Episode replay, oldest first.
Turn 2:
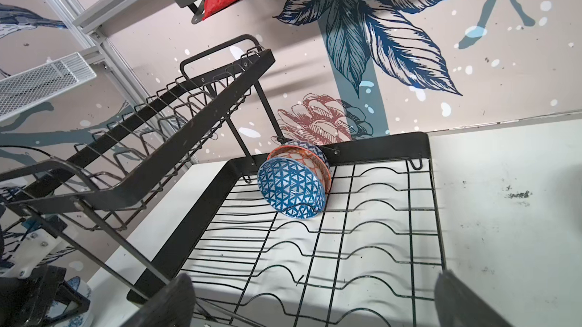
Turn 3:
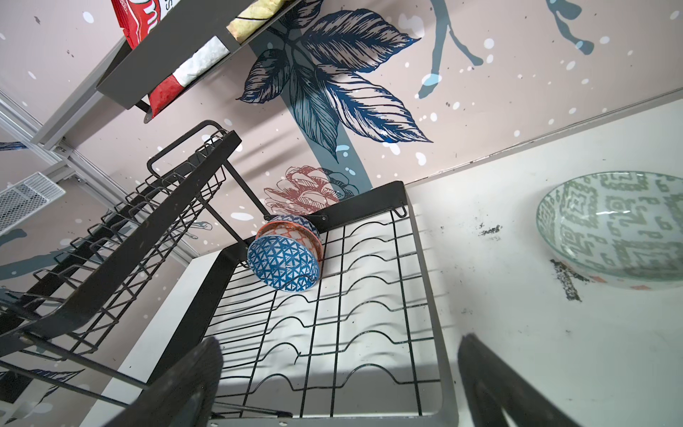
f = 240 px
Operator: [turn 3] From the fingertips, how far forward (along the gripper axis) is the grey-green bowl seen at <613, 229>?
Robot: 14.7 cm along the approach axis.
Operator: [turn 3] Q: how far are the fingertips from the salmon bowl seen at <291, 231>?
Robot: The salmon bowl seen at <291, 231> is 28.1 cm away.
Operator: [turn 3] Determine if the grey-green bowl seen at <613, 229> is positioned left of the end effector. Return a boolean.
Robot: false
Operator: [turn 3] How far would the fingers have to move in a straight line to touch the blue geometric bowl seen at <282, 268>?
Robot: Distance is 30.6 cm.
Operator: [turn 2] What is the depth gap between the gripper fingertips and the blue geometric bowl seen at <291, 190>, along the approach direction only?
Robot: Approximately 26.7 cm.
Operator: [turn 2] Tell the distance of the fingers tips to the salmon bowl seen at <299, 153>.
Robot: It measures 28.9 cm.
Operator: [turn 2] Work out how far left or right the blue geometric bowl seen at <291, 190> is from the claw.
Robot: It's 3.4 cm to the left.
